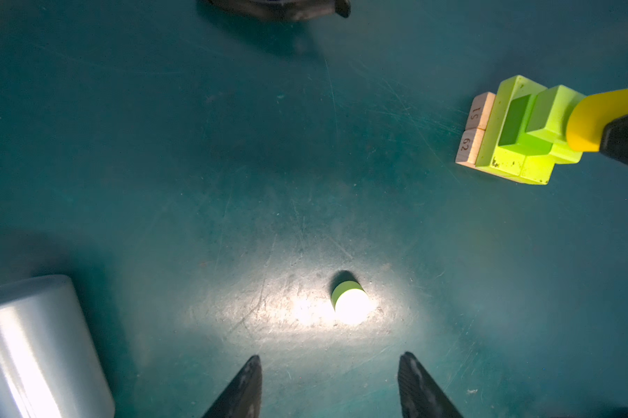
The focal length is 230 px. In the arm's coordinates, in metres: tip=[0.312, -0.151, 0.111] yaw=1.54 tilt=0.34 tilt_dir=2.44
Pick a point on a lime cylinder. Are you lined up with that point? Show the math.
Lime cylinder: pixel (350, 300)
Spot straight below the gripper: (302, 264)
Error right in the image ≈ 0.036 m
Error up in the image ≈ -0.025 m
Image right, in the arm's axes = (cos(yaw), sin(yaw)) = (cos(1.54), sin(1.54)) = (0.031, 1.000)
Image up, in the arm's axes = (-sin(yaw), cos(yaw)) = (-1.000, 0.031)
Move = error right × image right + error up × image up = 0.036 × (0.031, 1.000) + (-0.025) × (-1.000, 0.031) = (0.026, 0.035) m
Target = tip + move = (0.312, -0.151) + (0.026, 0.035) = (0.338, -0.116) m
Length of the move = √(0.026² + 0.035²) = 0.044 m
Lined up (within 0.02 m)? 0.044 ≥ 0.02, so no
